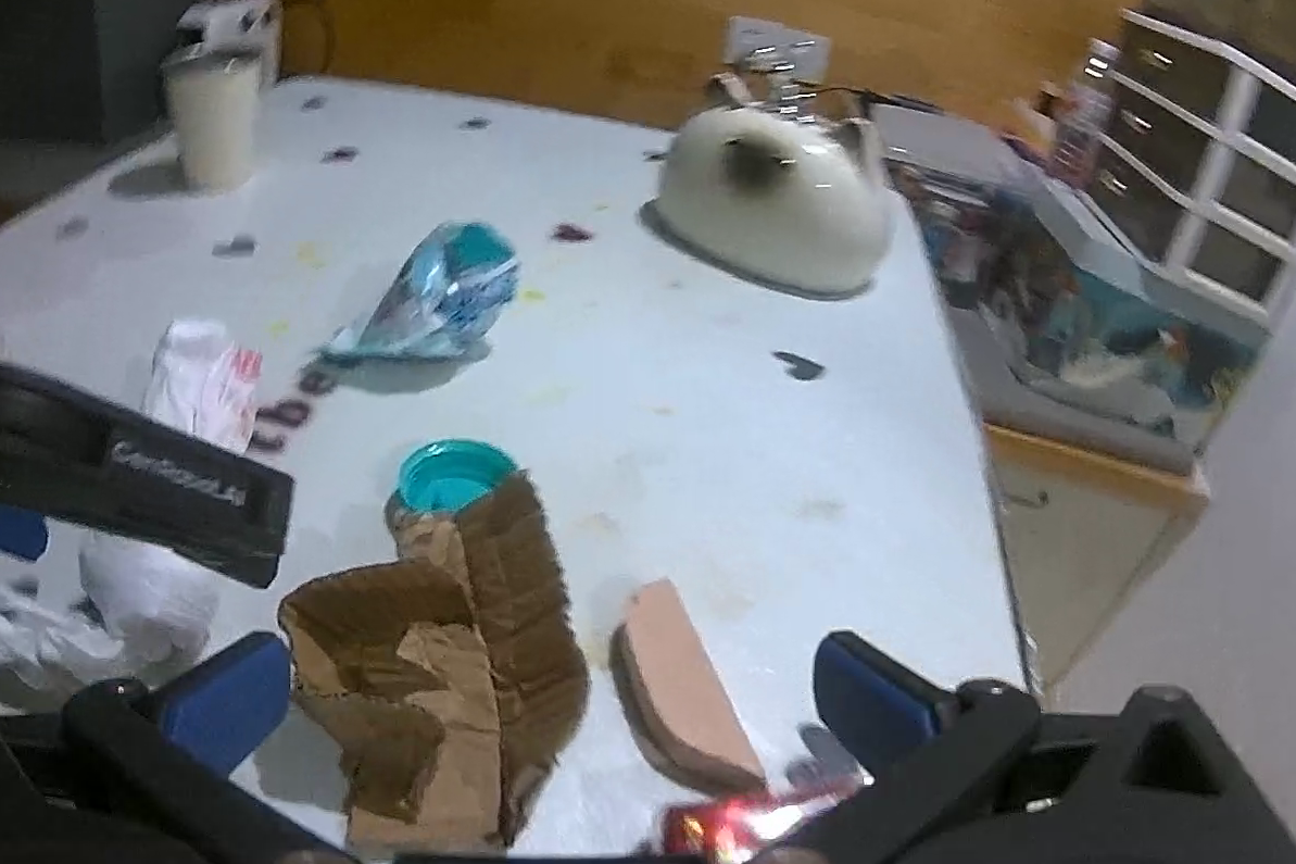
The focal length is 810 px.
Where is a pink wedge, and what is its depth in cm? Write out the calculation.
Pixel: (683, 686)
Endpoints: (641, 717), (718, 680)
Size in the image = √((718 - 641)² + (717 - 680)²) = 85 px
Physical size ≈ 2.9 cm
Depth = focal length · physical size / size in the image = 810 · 2.9 / 85 = 27.6 cm
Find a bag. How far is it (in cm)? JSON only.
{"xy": [194, 382], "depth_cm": 27.7}
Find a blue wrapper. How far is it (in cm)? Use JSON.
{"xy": [444, 295], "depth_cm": 38.4}
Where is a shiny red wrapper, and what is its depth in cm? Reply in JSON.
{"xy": [721, 833], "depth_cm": 20.5}
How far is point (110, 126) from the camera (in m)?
1.22
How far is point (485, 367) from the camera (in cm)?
41.9
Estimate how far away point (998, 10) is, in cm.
107.3
